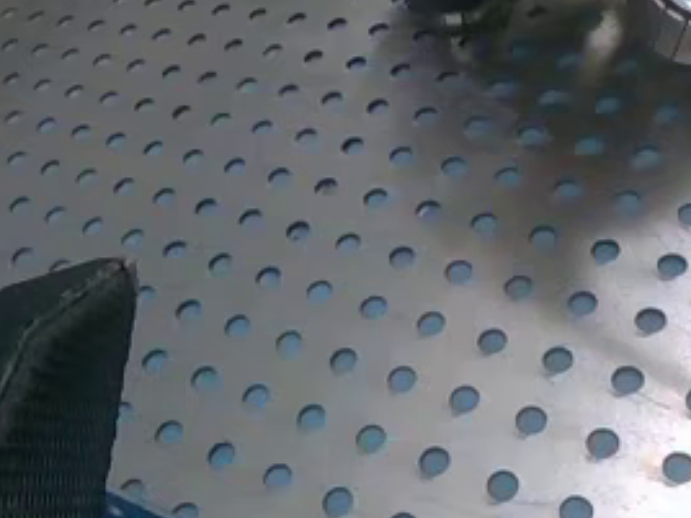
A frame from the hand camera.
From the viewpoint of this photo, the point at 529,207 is 9.1 in away.
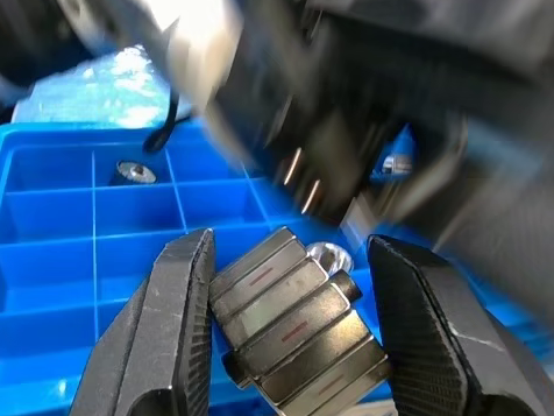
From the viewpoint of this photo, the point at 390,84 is 2.8 in away.
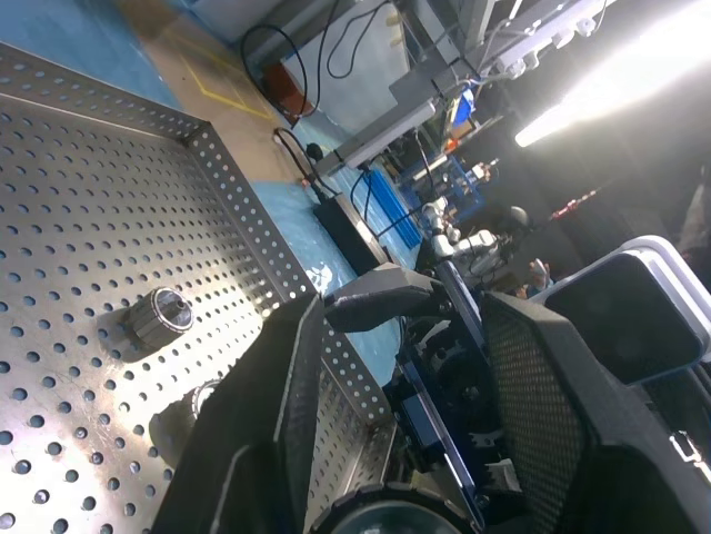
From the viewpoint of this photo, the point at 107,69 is 16.7 in away.
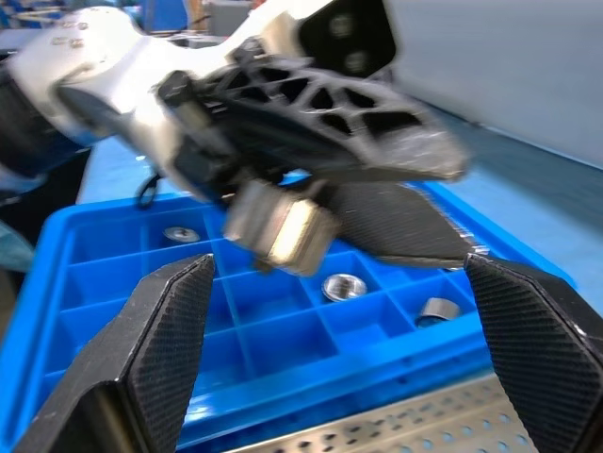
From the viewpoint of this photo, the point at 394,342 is 8.1 in away.
